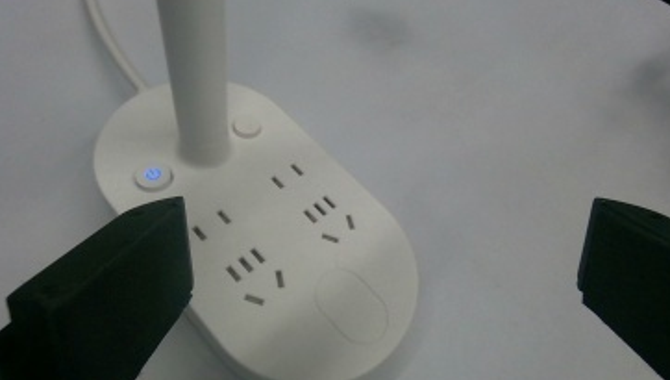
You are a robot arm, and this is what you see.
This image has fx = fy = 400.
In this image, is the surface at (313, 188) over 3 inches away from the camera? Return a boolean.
True
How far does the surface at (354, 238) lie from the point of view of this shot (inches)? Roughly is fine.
8 inches.
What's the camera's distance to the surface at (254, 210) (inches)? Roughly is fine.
7 inches.
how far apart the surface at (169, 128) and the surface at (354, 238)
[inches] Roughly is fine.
4 inches.
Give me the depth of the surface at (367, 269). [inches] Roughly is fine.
7 inches.
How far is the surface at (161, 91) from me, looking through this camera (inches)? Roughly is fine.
8 inches.
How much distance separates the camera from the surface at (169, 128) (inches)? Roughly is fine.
8 inches.
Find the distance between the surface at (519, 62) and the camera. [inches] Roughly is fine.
14 inches.
